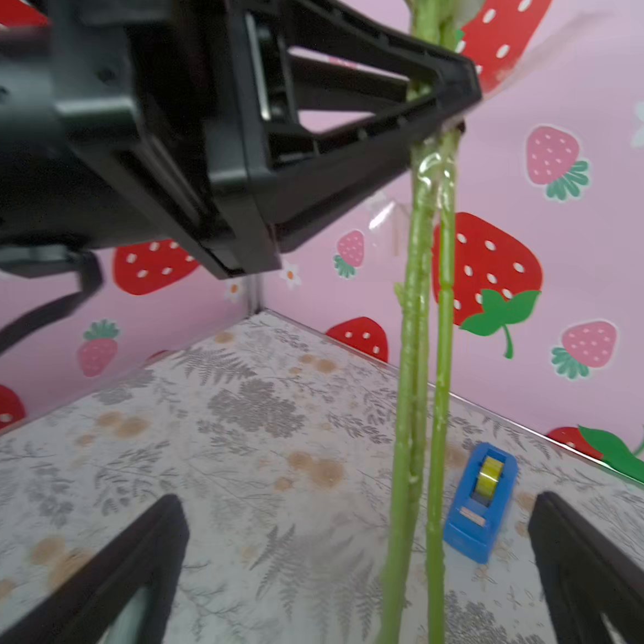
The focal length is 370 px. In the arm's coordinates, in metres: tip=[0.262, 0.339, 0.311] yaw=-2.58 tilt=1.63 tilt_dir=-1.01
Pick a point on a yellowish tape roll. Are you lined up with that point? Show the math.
Yellowish tape roll: at (492, 466)
Going straight down, the gripper lands: below the image
Gap right in the image ≈ 0.170 m
Gap up in the image ≈ 0.258 m
Image right, in the arm's axes = (cos(yaw), sin(yaw)) = (cos(-2.58), sin(-2.58)) = (-0.846, -0.533)
Image up, in the arm's axes = (-sin(yaw), cos(yaw)) = (0.533, -0.846)
Move = gap right × image right + gap up × image up = 0.170 × (-0.846, -0.533) + 0.258 × (0.533, -0.846) = (-0.006, -0.309) m
New position = tip + move = (0.262, 0.339) + (-0.006, -0.309) = (0.256, 0.030) m
Length of the move = √((-0.006)² + (-0.309)²) = 0.309 m
Lined up (within 0.02 m)? 0.309 ≥ 0.02, so no
